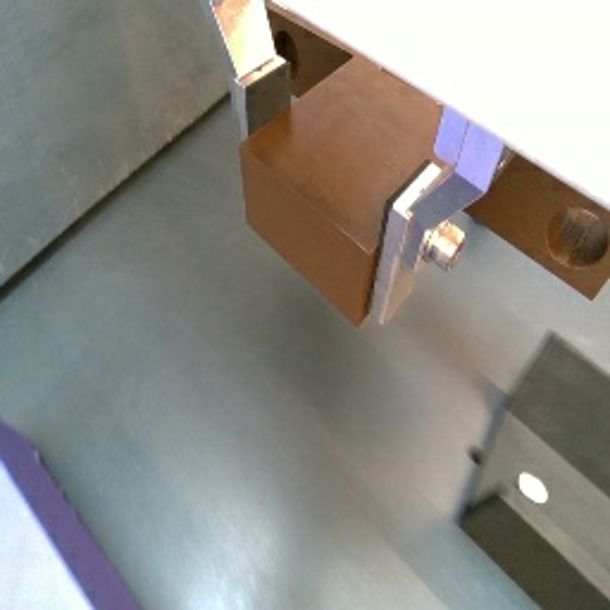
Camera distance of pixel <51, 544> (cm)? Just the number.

13.3

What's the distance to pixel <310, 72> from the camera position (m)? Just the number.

0.208

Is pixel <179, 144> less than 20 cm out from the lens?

No.

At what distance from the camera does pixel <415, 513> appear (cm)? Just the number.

19.3

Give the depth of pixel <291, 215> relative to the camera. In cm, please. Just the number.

14.0

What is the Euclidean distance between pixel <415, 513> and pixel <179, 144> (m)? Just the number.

0.260

